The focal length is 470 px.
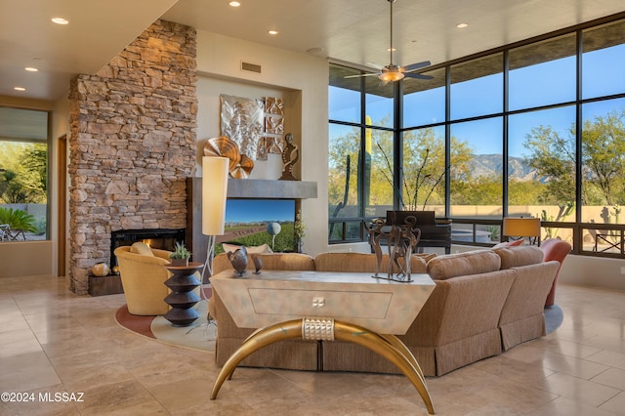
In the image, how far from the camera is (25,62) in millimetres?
5660

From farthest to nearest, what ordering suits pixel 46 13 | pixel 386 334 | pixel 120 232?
1. pixel 120 232
2. pixel 46 13
3. pixel 386 334

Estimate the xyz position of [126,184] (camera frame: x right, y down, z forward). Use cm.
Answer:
(-261, -34, 655)

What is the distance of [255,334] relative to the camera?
3.04 meters

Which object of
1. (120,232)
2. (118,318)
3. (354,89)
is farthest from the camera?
(354,89)

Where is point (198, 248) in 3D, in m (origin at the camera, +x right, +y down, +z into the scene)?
(-1.70, 0.61, 6.98)

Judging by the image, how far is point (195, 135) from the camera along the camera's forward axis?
7.29m

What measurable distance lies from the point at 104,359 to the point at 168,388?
87 centimetres

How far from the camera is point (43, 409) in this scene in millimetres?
2779

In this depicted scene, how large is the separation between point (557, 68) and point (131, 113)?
6805 mm

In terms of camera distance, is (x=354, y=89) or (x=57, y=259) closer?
(x=57, y=259)

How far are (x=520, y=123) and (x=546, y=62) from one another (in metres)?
1.06

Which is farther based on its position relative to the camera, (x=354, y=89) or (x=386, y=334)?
(x=354, y=89)

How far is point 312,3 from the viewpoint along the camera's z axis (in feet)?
20.6

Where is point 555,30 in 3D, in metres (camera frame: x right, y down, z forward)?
(3.94, -2.88, 7.57)

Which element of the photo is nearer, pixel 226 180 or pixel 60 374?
pixel 60 374

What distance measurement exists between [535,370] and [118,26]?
4.74m

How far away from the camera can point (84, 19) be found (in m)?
4.29

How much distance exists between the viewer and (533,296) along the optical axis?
420 centimetres

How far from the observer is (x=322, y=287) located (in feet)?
9.27

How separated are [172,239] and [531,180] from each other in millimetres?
6096

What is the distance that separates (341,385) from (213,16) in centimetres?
553

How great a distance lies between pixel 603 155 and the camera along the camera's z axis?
7180 mm
